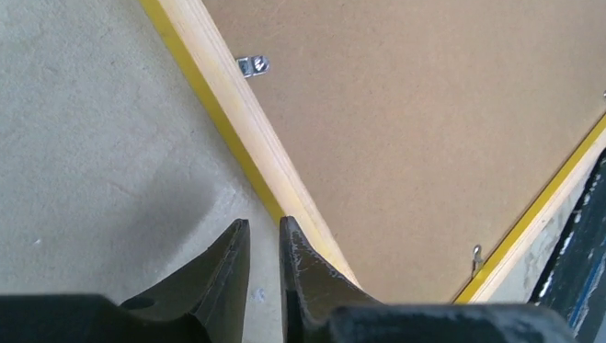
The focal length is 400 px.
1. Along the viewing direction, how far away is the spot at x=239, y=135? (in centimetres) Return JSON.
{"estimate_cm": 16.4}
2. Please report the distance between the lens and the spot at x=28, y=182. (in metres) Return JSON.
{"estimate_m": 0.135}
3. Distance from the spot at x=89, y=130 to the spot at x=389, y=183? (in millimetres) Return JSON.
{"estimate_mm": 154}
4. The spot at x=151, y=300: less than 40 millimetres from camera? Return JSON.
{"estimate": false}
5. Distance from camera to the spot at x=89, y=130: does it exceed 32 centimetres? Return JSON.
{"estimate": false}
